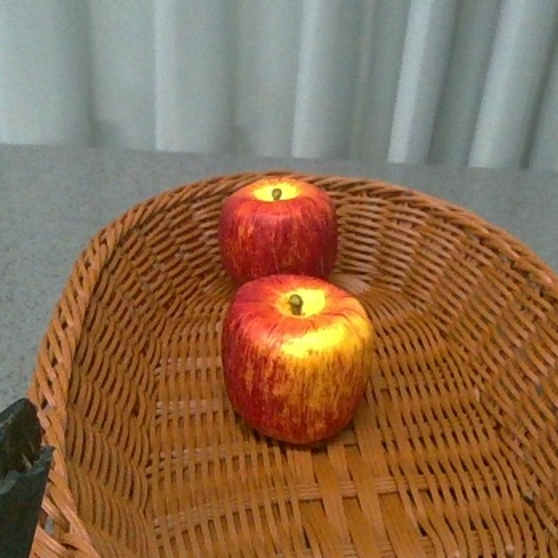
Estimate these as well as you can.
The basket at (x=432, y=526) lies, in relation to the red apple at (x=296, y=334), on the right side of it in the image.
The vertical direction in the image that takes the gripper away from the basket at (x=432, y=526) is up.
Sliding the red apple over to the basket at (x=432, y=526) would move it in the image in this vertical direction: down.
